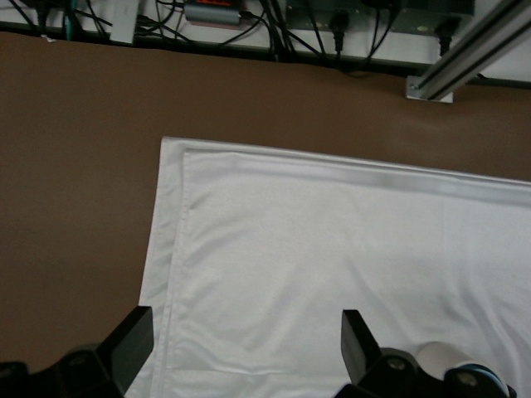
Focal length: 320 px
[request] Must the end effector translate rightward to align with the cloth near x=332, y=249?
(1) No (2) Yes
[reply] (2)
[request] How far forward until the jaws are level with the cloth near x=332, y=249?
(1) 3.460m (2) 1.629m (3) 0.767m (4) 0.361m
[reply] (4)
